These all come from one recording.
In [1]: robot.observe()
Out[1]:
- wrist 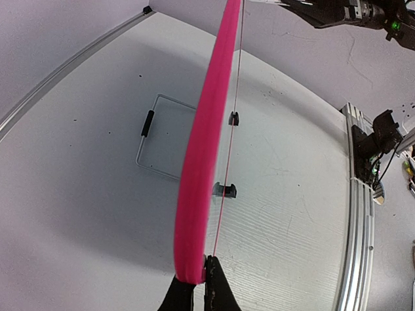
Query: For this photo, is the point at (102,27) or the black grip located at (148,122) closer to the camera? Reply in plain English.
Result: Weighing the point at (102,27) against the black grip located at (148,122) for camera distance, the nearer is the black grip located at (148,122).
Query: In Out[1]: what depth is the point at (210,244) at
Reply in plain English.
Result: The point at (210,244) has a depth from the camera of 12.7 inches.
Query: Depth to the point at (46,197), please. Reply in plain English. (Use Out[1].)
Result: Measured from the camera, the point at (46,197) is 10.8 inches away.
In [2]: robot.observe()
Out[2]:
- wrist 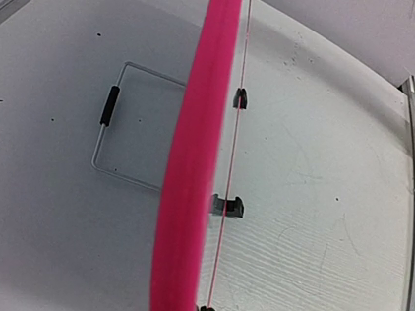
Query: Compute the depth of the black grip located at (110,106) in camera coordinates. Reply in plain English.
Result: The picture puts the black grip located at (110,106) at a depth of 14.9 inches.
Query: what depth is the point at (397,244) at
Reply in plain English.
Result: The point at (397,244) has a depth from the camera of 17.2 inches.
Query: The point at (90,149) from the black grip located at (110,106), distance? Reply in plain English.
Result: The black grip located at (110,106) lies at a distance from the point at (90,149) of about 2.3 inches.
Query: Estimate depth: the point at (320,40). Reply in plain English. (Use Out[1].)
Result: The z-distance from the camera to the point at (320,40) is 21.0 inches.
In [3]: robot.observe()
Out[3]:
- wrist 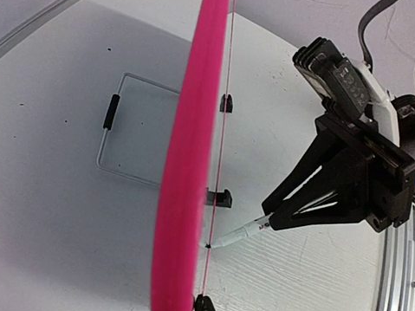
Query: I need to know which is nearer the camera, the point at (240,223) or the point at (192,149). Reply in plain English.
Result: Depth-wise, of the point at (240,223) and the point at (192,149), the nearer is the point at (192,149).
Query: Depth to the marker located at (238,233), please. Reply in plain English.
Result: Along the camera's viewing axis, the marker located at (238,233) is 8.9 inches out.
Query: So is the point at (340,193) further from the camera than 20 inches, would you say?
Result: nope
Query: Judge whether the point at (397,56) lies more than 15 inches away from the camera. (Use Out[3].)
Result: yep
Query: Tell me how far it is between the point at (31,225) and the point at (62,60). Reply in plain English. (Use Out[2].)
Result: The actual distance between the point at (31,225) and the point at (62,60) is close to 8.7 inches.
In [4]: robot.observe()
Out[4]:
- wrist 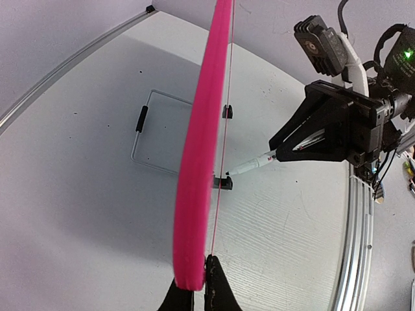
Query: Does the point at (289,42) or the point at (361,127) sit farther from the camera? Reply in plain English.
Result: Of the point at (289,42) and the point at (361,127), the more distant from the viewpoint is the point at (289,42).
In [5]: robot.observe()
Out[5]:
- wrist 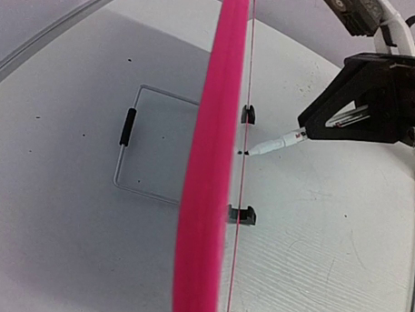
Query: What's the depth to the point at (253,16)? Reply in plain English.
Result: From the viewpoint of this photo, the point at (253,16) is 25.8 inches away.
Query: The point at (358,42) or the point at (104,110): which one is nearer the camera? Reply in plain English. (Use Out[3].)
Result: Depth-wise, of the point at (358,42) and the point at (104,110), the nearer is the point at (104,110).
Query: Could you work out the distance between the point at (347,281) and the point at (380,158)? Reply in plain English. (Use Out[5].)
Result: The point at (380,158) lies at a distance from the point at (347,281) of about 10.1 inches.
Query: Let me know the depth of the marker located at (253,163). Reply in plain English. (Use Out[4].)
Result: Looking through the camera, the marker located at (253,163) is about 8.1 inches away.
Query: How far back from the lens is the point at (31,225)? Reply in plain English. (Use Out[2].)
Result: The estimated depth of the point at (31,225) from the camera is 11.5 inches.
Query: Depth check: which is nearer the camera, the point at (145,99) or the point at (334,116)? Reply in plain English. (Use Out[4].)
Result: In the depth comparison of the point at (145,99) and the point at (334,116), the closer one is the point at (334,116).
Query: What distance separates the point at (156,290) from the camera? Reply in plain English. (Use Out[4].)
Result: The point at (156,290) lies at roughly 10.2 inches from the camera.
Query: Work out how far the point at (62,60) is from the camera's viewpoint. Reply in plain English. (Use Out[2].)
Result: The distance between the lens and the point at (62,60) is 15.7 inches.
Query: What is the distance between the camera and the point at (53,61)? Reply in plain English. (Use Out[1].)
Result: The range from the camera to the point at (53,61) is 15.1 inches.
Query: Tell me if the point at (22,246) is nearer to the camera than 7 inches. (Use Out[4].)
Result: nope
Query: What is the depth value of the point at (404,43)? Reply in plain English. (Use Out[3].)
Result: The picture puts the point at (404,43) at a depth of 21.6 inches.
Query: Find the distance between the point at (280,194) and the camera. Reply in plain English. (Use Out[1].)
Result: The camera sees the point at (280,194) at a depth of 16.1 inches.
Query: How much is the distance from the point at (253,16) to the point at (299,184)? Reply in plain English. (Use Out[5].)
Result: The segment joining the point at (253,16) and the point at (299,184) has a length of 16.9 inches.
